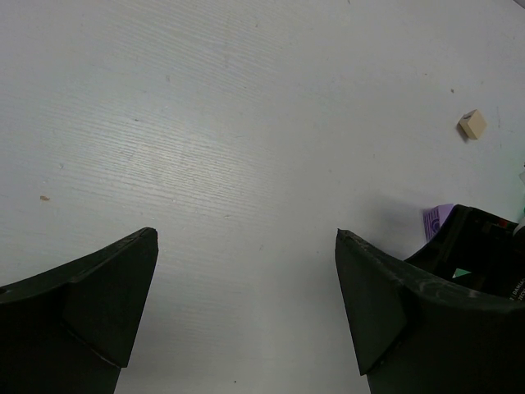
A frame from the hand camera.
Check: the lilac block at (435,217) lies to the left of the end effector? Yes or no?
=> No
